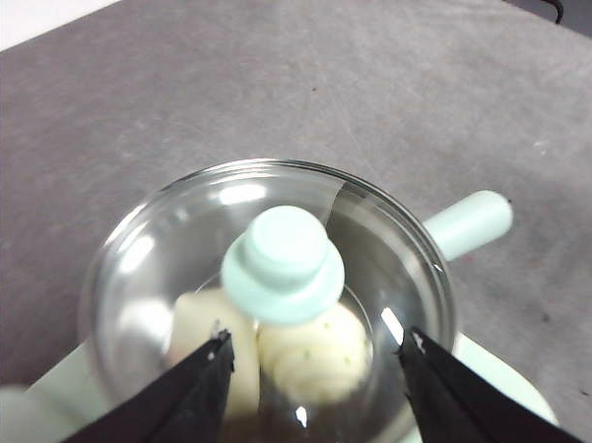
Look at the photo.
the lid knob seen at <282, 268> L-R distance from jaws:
1.4cm left
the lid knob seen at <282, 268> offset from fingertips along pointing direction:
3.8cm
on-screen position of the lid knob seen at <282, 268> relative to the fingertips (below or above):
above
